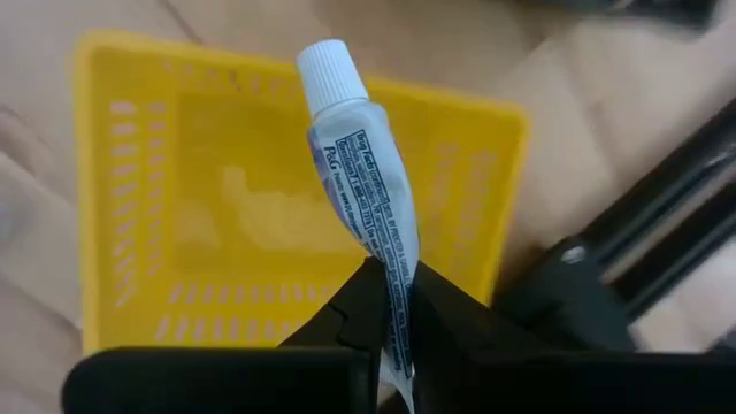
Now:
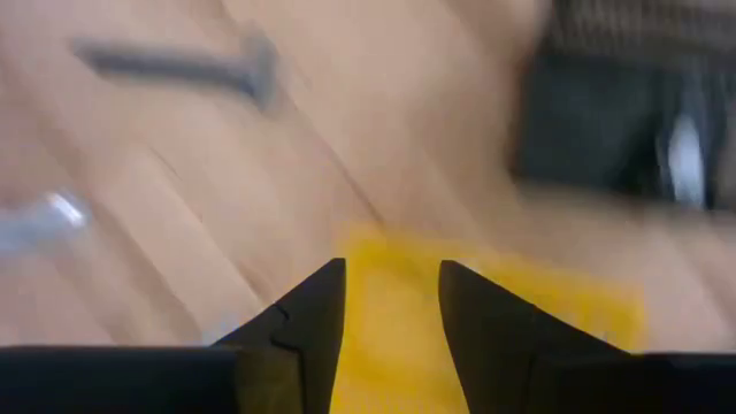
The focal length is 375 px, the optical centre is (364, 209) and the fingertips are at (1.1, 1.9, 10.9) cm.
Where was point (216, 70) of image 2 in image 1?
out of view
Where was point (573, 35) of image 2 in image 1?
out of view
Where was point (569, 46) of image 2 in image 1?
out of view
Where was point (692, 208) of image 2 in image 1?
[593, 16]
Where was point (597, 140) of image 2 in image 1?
out of view
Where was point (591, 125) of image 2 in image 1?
out of view
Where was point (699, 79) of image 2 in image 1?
out of view
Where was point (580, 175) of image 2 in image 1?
out of view
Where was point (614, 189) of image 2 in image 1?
out of view
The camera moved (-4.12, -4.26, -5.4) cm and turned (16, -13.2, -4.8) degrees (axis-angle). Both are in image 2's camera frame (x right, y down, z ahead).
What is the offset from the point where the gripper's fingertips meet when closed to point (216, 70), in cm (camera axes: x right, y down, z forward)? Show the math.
Match in image 1: out of view, so can't triangulate
Depth ≈ 23.4 cm
Right of the camera = (x - centre x) × depth / focal length = (216 - 364) × 23.4 / 375 = -9.2 cm
Down from the camera = (y - centre y) × depth / focal length = (70 - 209) × 23.4 / 375 = -8.7 cm
From the fingertips = (right, down, depth) - fingertips = (-9.2, -8.7, 23.4) - (1.1, 1.9, 10.9) = (-10.3, -10.6, 12.5) cm
Would closing now pinch that exact spot? no
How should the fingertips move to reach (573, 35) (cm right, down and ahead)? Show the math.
Match in image 1: out of view, so can't triangulate
Depth ≈ 20.8 cm
Right of the camera ≈ 11.7 cm
Down from the camera ≈ -9.8 cm
From the fingertips = (right, down, depth) - fingertips = (11.7, -9.8, 20.8) - (1.1, 1.9, 10.9) = (10.6, -11.7, 9.9) cm
Would closing now pinch that exact spot? no
